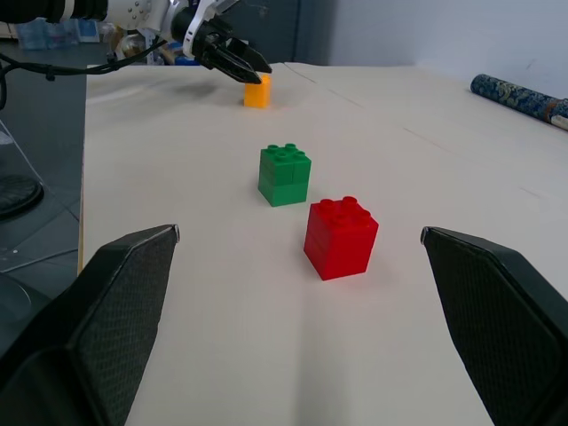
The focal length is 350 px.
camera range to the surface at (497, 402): 6.7 cm
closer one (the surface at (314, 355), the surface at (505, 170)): the surface at (314, 355)
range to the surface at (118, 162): 32.3 cm
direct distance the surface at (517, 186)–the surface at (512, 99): 39.1 cm
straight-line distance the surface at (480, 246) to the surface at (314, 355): 11.3 cm
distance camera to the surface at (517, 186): 34.4 cm
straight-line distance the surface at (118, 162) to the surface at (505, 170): 39.7 cm
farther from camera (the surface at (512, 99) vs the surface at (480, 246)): the surface at (512, 99)
